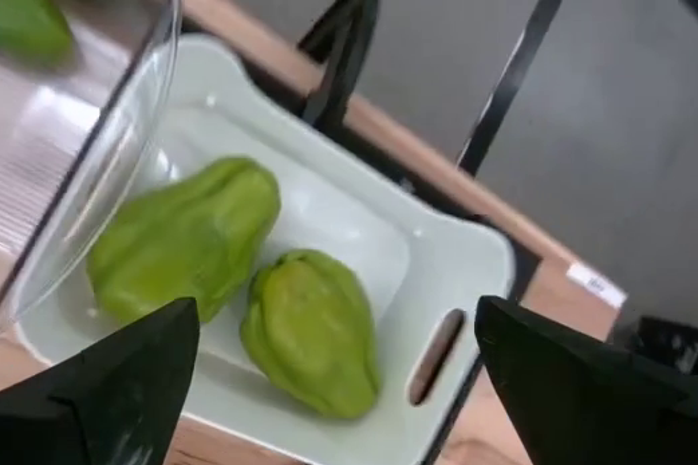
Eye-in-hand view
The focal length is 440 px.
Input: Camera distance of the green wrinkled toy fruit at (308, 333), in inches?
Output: Approximately 8.3 in.
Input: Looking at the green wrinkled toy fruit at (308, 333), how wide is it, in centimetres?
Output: Approximately 7.0 cm.
